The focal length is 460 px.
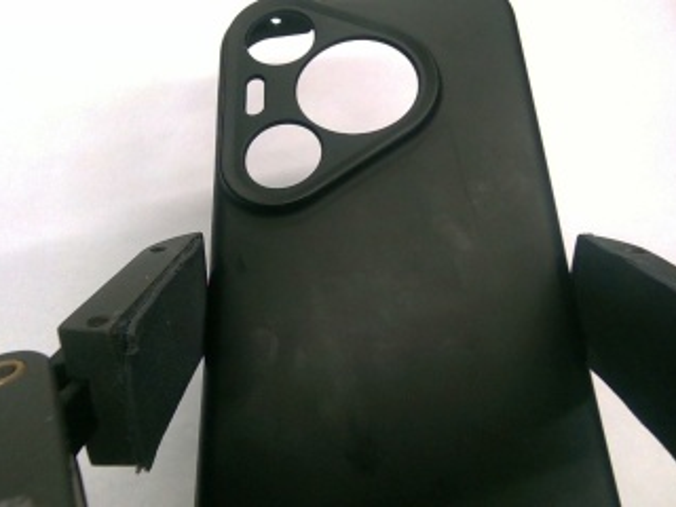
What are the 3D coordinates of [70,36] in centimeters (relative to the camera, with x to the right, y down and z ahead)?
(-11.1, -9.0, 19.0)

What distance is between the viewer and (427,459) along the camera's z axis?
80 mm

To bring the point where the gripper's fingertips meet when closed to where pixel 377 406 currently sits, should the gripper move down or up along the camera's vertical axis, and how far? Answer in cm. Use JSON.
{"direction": "down", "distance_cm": 2.6}

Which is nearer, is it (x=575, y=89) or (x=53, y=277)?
(x=53, y=277)

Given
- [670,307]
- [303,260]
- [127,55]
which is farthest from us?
[127,55]

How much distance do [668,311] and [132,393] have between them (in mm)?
82

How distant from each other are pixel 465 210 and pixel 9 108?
0.575 ft

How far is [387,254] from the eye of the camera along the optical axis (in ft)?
0.298

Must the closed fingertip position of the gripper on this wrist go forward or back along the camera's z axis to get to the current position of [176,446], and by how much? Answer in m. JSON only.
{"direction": "forward", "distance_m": 0.026}

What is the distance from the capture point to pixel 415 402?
8.2cm

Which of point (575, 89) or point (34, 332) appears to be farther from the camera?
point (575, 89)

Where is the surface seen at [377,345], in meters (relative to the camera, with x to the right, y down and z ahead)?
(0.007, 0.017, 0.086)

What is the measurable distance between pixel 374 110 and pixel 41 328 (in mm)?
154

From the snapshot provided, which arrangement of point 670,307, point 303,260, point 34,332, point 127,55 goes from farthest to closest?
point 127,55 → point 34,332 → point 303,260 → point 670,307

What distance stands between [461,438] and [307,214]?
0.168 ft

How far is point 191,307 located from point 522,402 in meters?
0.063

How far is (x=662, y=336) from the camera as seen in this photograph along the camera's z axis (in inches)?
2.83

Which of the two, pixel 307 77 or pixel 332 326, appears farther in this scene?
pixel 307 77

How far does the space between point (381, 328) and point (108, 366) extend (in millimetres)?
46

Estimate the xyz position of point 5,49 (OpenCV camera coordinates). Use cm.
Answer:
(-13.2, -8.1, 18.1)

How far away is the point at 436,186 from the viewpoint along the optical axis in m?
0.094

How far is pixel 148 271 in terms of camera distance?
7.8 centimetres

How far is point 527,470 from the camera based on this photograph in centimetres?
7.8

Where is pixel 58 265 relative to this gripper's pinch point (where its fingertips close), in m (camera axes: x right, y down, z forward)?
(-0.104, 0.002, 0.041)

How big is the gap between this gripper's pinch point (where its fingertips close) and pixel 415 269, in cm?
2.2

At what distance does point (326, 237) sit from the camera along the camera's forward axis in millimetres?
93

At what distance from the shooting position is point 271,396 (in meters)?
0.085
